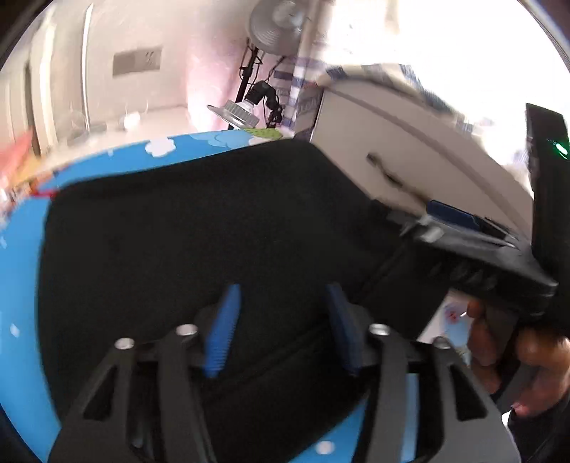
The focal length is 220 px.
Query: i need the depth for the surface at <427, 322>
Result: Around 11.3 cm.
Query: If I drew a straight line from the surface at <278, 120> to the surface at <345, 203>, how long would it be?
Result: About 50.7 cm.
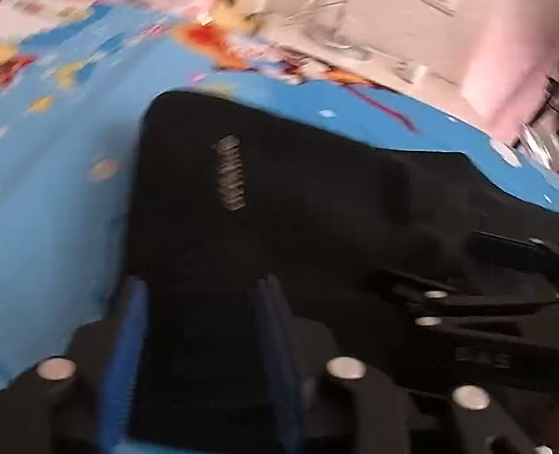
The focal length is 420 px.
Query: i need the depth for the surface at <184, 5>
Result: Around 58.7 cm.
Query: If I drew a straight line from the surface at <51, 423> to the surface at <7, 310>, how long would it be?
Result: About 13.4 cm.
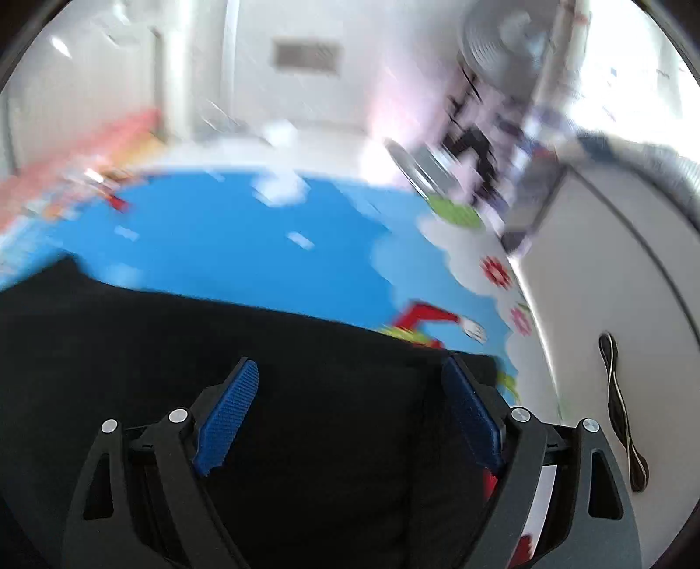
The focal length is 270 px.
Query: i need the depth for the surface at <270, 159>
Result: Around 44.5 cm.
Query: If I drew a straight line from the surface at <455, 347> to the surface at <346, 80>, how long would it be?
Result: About 66.5 cm.
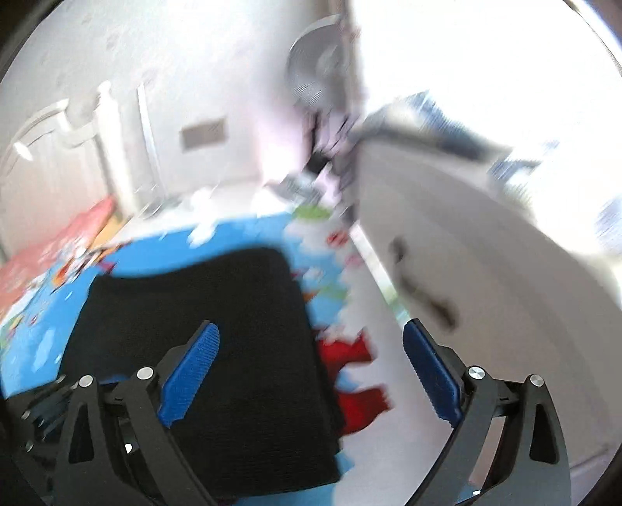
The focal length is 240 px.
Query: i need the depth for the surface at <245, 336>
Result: Around 17.7 cm.
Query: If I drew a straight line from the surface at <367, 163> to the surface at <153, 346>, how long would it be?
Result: About 32.8 cm.
